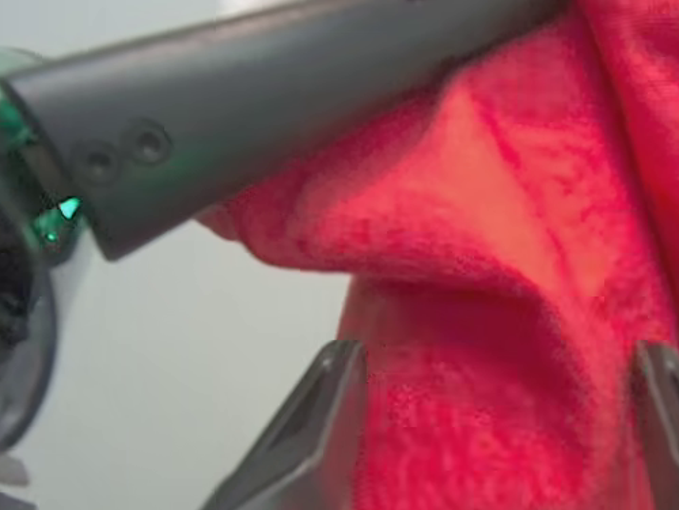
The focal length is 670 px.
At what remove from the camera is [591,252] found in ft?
0.366

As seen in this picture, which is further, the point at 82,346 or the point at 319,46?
the point at 82,346

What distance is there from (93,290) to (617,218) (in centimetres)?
52.1

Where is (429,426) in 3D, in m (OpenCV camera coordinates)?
(0.015, 0.029, 0.111)

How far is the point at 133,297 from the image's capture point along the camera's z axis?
1.983 ft

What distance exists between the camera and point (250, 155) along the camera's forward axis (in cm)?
9.6

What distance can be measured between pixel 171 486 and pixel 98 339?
0.576 ft

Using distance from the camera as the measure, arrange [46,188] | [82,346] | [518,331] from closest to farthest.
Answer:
[46,188], [518,331], [82,346]

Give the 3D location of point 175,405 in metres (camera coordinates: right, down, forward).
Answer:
(-0.150, 0.142, 0.655)

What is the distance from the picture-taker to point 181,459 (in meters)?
0.672

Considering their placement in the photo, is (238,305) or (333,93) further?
(238,305)

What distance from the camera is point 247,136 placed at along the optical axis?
9.4 cm

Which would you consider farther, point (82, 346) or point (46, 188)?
point (82, 346)

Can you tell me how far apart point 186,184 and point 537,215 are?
0.055m

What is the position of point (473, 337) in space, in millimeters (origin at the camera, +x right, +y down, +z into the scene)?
(23, 14, 112)

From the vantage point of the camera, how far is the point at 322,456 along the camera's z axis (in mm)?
87

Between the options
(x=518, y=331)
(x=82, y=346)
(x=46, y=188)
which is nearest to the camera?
(x=46, y=188)

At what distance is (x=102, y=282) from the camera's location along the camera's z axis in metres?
0.578

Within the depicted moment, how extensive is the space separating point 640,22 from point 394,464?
0.085 m

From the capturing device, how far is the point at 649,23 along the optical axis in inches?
4.19

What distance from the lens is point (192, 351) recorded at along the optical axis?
65.4 cm

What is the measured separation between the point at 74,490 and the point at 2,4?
0.381m
